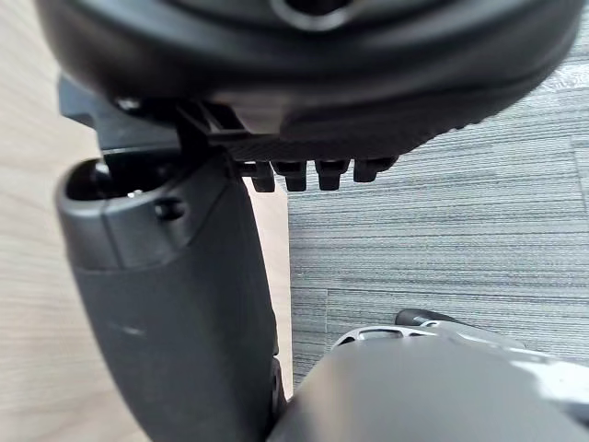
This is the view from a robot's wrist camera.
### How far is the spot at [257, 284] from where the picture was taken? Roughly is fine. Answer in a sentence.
From the lens, the spot at [257, 284] is about 0.07 metres away.

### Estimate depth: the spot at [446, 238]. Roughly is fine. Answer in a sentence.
The distance between the lens and the spot at [446, 238] is 0.56 metres.

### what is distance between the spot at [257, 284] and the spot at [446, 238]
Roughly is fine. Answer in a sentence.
The direct distance between the spot at [257, 284] and the spot at [446, 238] works out to 0.57 metres.

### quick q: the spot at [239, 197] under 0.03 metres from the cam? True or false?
False

